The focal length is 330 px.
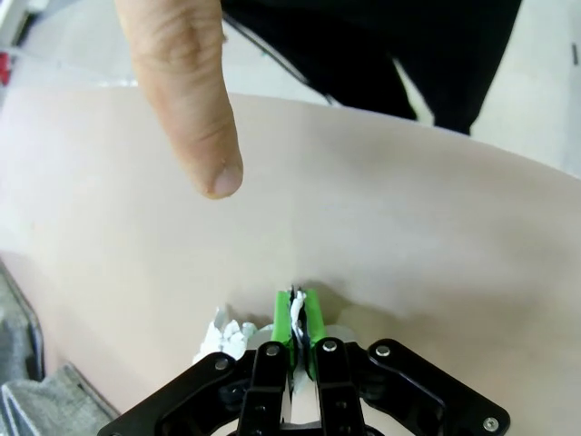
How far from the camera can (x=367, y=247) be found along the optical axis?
14.9cm

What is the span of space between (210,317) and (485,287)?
0.150 m

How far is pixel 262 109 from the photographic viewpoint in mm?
175

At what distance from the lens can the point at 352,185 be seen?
153mm

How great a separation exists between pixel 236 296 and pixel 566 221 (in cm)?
17.2

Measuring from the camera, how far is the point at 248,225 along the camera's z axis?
0.584ft

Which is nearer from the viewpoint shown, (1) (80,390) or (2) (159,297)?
(2) (159,297)

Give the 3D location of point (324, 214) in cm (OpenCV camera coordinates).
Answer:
(1.7, -0.5, 15.9)

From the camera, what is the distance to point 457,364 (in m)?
0.129

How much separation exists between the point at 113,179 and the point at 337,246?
0.606 feet

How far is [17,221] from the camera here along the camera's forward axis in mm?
354

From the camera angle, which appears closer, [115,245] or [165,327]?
[165,327]

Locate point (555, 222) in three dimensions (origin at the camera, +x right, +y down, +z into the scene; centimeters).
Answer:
(11.5, -0.1, 11.0)

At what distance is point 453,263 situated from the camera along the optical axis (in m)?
0.132

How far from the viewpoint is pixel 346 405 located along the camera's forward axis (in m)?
0.077

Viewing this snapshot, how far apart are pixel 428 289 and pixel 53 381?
1.113 ft

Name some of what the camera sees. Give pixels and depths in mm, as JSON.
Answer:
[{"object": "white paper", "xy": [227, 338], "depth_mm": 178}]

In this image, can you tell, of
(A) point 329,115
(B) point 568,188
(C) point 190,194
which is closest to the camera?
(B) point 568,188
